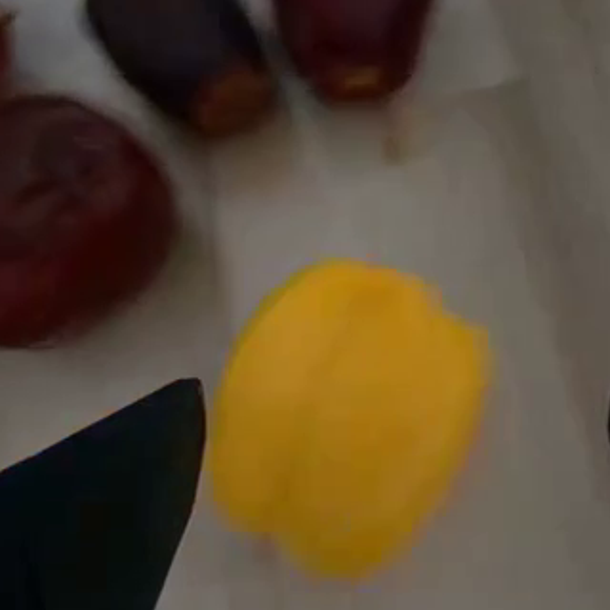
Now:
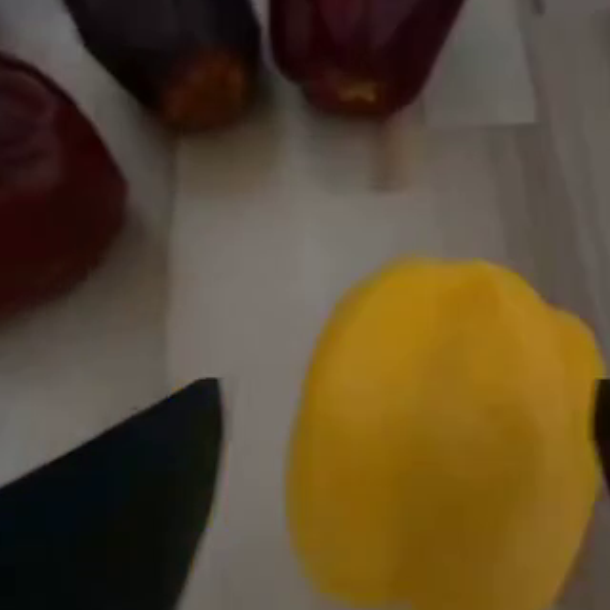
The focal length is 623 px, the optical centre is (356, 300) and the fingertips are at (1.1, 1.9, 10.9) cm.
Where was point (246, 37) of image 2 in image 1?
[256, 45]
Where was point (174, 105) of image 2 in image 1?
[203, 117]
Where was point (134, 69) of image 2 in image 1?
[167, 92]
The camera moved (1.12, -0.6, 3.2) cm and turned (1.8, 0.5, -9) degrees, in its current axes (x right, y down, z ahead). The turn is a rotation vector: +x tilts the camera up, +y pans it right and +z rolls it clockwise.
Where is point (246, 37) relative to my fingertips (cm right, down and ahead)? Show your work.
Match in image 1: (256, 45)
Lens distortion: small
Corrected for the turn = (256, 45) rotated by (-1.8, -0.5, 9) degrees = (291, 55)
Shift in x = 291 - 246 = 45 px
Pixels from centre = 291 - 356 = -65 px
Depth = (focal length * move right - pixels from centre * move ahead) / shift = (623 * 1.12 - (-65) * 3.2) / 45 = (697.76 - (-208)) / 45 = 905.76 / 45 = 20.1 cm
Right of the camera = (x - centre x) * depth / focal length = (246 - 356) * 20.1 / 623 = -3.5 cm
Down from the camera = (y - centre y) * depth / focal length = (37 - 300) * 20.1 / 623 = -8.5 cm
Offset = (right, down, depth) - fingertips = (-3.5, -8.5, 20.1) - (1.1, 1.9, 10.9) = (-4.6, -10.4, 9.2) cm
Between the fingers? no
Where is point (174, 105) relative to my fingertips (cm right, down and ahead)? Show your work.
Match in image 1: (203, 117)
Lens distortion: small
Corrected for the turn = (203, 117) rotated by (-1.8, -0.5, 9) degrees = (227, 116)
Shift in x = 227 - 174 = 53 px
Pixels from centre = 227 - 356 = -129 px
Depth = (focal length * move right - pixels from centre * move ahead) / shift = (623 * 1.12 - (-129) * 3.2) / 53 = (697.76 - (-412.8)) / 53 = 1110.56 / 53 = 21.0 cm
Right of the camera = (x - centre x) * depth / focal length = (174 - 356) * 21.0 / 623 = -6.1 cm
Down from the camera = (y - centre y) * depth / focal length = (105 - 300) * 21.0 / 623 = -6.6 cm
Offset = (right, down, depth) - fingertips = (-6.1, -6.6, 21.0) - (1.1, 1.9, 10.9) = (-7.2, -8.5, 10.1) cm
Between the fingers? no
